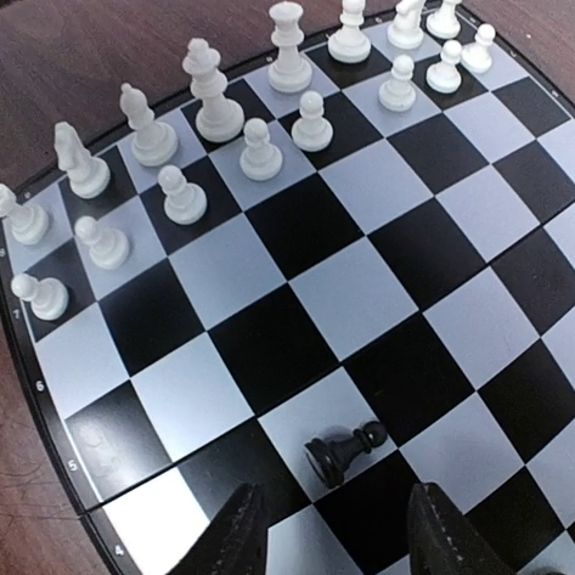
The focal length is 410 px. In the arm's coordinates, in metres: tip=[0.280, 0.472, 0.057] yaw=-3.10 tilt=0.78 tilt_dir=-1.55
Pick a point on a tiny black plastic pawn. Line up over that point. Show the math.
Tiny black plastic pawn: at (344, 454)
Going straight down, the gripper lands at: (337, 492)
Gap right in the image ≈ 0.002 m
Gap up in the image ≈ 0.013 m
Image right, in the arm's axes = (cos(yaw), sin(yaw)) = (cos(-3.10), sin(-3.10)) = (-0.999, -0.042)
Image up, in the arm's axes = (-sin(yaw), cos(yaw)) = (0.042, -0.999)
Move = gap right × image right + gap up × image up = 0.002 × (-0.999, -0.042) + 0.013 × (0.042, -0.999) = (-0.001, -0.013) m
New position = tip + move = (0.280, 0.472) + (-0.001, -0.013) = (0.279, 0.459) m
Distance to move = √((-0.001)² + (-0.013)²) = 0.013 m
Already lined up (within 0.02 m)? 0.013 < 0.02, so yes
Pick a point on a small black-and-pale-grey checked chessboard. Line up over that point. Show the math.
Small black-and-pale-grey checked chessboard: at (300, 288)
Going straight down, the gripper lands at: (337, 492)
Gap right in the image ≈ -0.011 m
Gap up in the image ≈ 0.067 m
Image right, in the arm's axes = (cos(yaw), sin(yaw)) = (cos(-3.10), sin(-3.10)) = (-0.999, -0.042)
Image up, in the arm's axes = (-sin(yaw), cos(yaw)) = (0.042, -0.999)
Move = gap right × image right + gap up × image up = -0.011 × (-0.999, -0.042) + 0.067 × (0.042, -0.999) = (0.014, -0.066) m
New position = tip + move = (0.280, 0.472) + (0.014, -0.066) = (0.294, 0.406) m
Distance to move = √(0.014² + (-0.066)²) = 0.067 m
Already lined up (within 0.02 m)? 0.067 ≥ 0.02, so no
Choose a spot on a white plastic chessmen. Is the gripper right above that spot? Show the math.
White plastic chessmen: at (216, 105)
Going straight down, the gripper lands at: (337, 492)
Gap right in the image ≈ -0.043 m
Gap up in the image ≈ 0.132 m
Image right, in the arm's axes = (cos(yaw), sin(yaw)) = (cos(-3.10), sin(-3.10)) = (-0.999, -0.042)
Image up, in the arm's axes = (-sin(yaw), cos(yaw)) = (0.042, -0.999)
Move = gap right × image right + gap up × image up = -0.043 × (-0.999, -0.042) + 0.132 × (0.042, -0.999) = (0.049, -0.130) m
New position = tip + move = (0.280, 0.472) + (0.049, -0.130) = (0.329, 0.342) m
Distance to move = √(0.049² + (-0.130)²) = 0.139 m
Lined up (within 0.02 m)? 0.139 ≥ 0.02, so no
